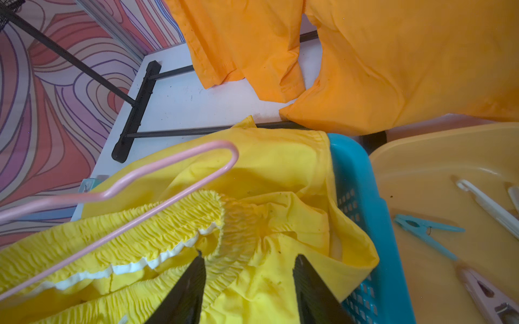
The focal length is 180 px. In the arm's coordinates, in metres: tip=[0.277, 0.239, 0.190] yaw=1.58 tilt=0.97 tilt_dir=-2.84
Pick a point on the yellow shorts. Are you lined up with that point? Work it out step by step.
Yellow shorts: at (280, 157)
Spot straight below the gripper: (280, 262)
Gap right in the picture ≈ 0.006 m
Gap up in the picture ≈ 0.087 m
Picture right, in the arm's axes = (cos(yaw), sin(yaw)) = (cos(1.58), sin(1.58)) = (-0.009, 1.000)
Picture up, in the arm's axes = (-sin(yaw), cos(yaw)) = (-1.000, -0.009)
Move = gap right × picture right + gap up × picture up = 0.006 × (-0.009, 1.000) + 0.087 × (-1.000, -0.009) = (-0.087, 0.005) m
Target = tip + move = (0.277, 0.239) + (-0.087, 0.005) = (0.190, 0.244) m
Length of the move = √((-0.087)² + 0.005²) = 0.087 m
Lined up (within 0.02 m)? 0.087 ≥ 0.02, so no
